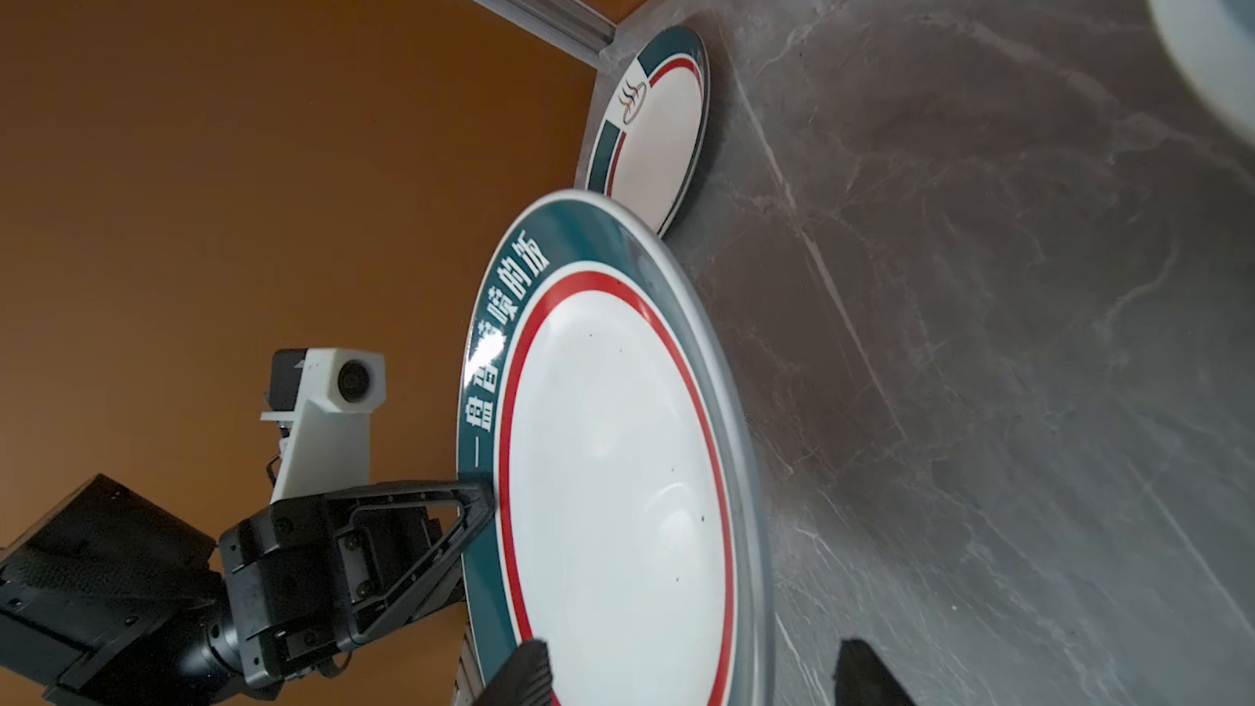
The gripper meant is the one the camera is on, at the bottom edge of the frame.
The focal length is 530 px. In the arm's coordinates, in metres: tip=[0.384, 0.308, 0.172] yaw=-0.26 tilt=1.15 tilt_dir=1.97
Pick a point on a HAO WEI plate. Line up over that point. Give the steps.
HAO WEI plate: at (616, 564)
Spot straight below the gripper: (737, 659)
Gap right in the image ≈ -0.078 m
Gap up in the image ≈ 0.016 m
Image right, in the arm's axes = (cos(yaw), sin(yaw)) = (cos(-0.26), sin(-0.26)) = (0.966, -0.257)
Image up, in the arm's axes = (-sin(yaw), cos(yaw)) = (0.257, 0.966)
Move = gap right × image right + gap up × image up = -0.078 × (0.966, -0.257) + 0.016 × (0.257, 0.966) = (-0.071, 0.036) m
New position = tip + move = (0.384, 0.308) + (-0.071, 0.036) = (0.313, 0.344) m
Distance to move = √((-0.071)² + 0.036²) = 0.080 m
Lined up before the move (within 0.02 m)? 0.080 ≥ 0.02, so no
